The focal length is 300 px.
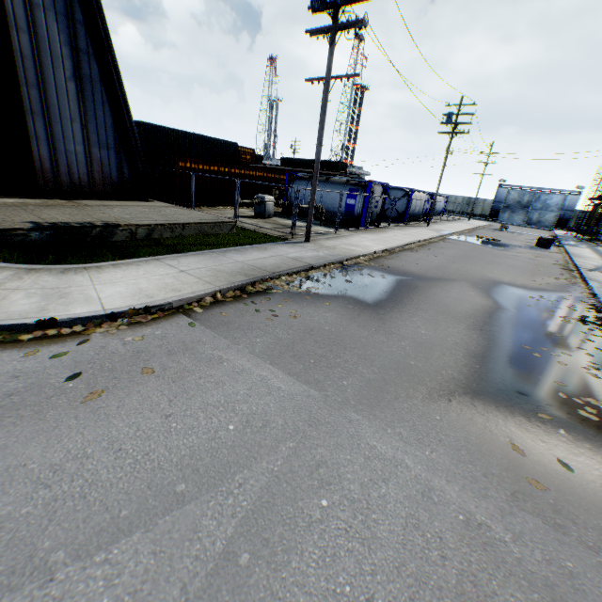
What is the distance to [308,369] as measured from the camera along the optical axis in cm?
460

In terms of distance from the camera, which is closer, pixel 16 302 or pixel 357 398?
pixel 357 398

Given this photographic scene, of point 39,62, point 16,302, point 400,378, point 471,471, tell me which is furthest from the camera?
point 39,62

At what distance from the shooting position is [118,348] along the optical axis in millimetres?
4520

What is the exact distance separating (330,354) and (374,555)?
9.65ft

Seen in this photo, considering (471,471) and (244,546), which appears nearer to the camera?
(244,546)

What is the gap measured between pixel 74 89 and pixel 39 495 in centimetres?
1599

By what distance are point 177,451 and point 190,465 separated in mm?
219

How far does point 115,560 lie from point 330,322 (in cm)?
477

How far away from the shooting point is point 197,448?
3070mm

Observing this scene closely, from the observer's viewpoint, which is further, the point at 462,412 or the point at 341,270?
the point at 341,270

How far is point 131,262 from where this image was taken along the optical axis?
25.3 ft

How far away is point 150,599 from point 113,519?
0.68m

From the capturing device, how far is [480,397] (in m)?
4.45

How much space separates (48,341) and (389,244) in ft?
46.5

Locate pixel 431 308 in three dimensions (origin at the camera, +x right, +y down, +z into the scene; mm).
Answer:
(3375, 183, 7797)

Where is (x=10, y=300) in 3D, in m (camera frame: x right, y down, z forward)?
(-4.91, -0.01, 5.09)

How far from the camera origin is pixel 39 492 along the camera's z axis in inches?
98.3

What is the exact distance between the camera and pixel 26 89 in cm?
1134

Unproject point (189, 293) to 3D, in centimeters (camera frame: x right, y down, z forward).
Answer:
(-234, -17, 631)

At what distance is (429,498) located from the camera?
9.39ft

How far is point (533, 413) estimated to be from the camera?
424 centimetres

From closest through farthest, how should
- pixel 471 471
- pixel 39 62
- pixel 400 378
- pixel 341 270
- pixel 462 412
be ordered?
1. pixel 471 471
2. pixel 462 412
3. pixel 400 378
4. pixel 341 270
5. pixel 39 62
